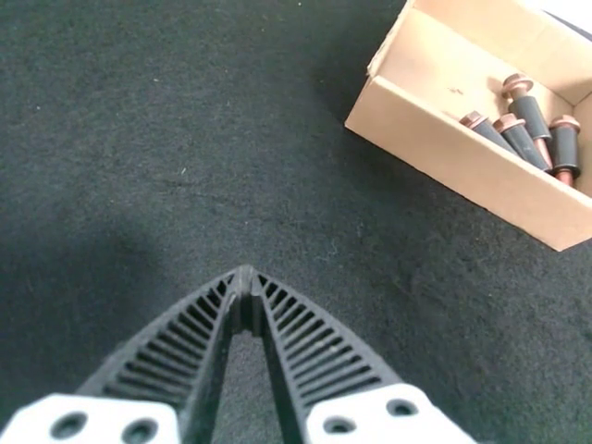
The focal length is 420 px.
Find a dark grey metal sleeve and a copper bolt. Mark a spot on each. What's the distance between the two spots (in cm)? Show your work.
Dark grey metal sleeve: at (524, 106), depth: about 32.2 cm
Copper bolt: at (516, 87), depth: about 33.3 cm
Difference across the image: about 1.8 cm
Depth difference = 33.3 - 32.2 = 1.1 cm
Distance = sqrt(difference across the image^2 + depth difference^2) = sqrt(1.8^2 + 1.1^2) = 2.1 cm
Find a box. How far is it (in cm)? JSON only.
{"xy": [445, 59], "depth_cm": 35.1}
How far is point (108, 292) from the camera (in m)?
0.211
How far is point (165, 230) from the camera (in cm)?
23.7
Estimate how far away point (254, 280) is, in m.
0.124
